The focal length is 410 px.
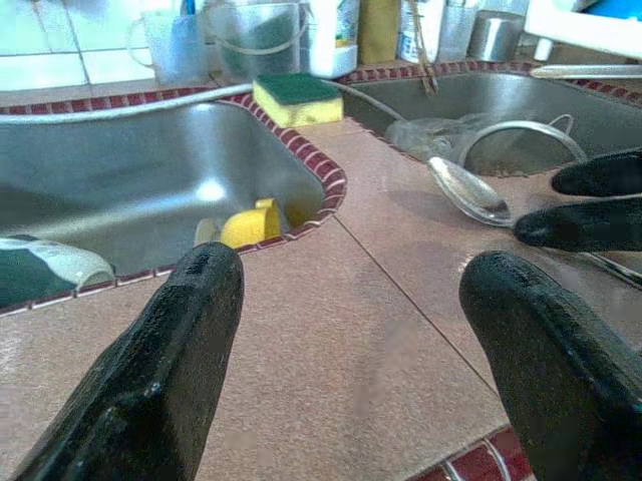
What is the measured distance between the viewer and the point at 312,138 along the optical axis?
376 millimetres

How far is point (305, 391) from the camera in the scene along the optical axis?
6.48 inches

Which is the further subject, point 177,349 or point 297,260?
point 297,260

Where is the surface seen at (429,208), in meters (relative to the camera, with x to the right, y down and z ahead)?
(0.072, -0.020, 0.278)

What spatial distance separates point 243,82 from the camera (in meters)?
0.470

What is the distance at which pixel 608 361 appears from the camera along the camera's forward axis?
61mm

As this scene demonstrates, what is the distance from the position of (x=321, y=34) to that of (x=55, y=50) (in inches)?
12.25

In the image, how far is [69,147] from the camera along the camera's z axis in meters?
0.449

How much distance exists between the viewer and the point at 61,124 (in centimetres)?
43.2

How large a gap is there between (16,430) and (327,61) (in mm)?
490

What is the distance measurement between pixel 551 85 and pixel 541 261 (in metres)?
0.506

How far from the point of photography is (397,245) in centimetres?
24.5

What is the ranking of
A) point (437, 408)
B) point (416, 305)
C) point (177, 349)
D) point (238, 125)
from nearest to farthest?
point (177, 349)
point (437, 408)
point (416, 305)
point (238, 125)

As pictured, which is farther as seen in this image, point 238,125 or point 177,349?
point 238,125

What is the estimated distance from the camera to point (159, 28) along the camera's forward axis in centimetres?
45.5

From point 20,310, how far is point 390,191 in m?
0.230

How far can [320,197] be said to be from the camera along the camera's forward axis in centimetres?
32.5

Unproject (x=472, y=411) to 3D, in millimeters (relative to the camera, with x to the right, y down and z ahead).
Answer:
(59, 68, 160)

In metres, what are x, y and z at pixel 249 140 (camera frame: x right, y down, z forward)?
(-0.086, -0.112, 0.466)

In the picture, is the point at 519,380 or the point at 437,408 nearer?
the point at 519,380

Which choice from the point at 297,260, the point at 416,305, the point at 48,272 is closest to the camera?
the point at 416,305

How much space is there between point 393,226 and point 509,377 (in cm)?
18.0

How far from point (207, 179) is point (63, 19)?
232mm
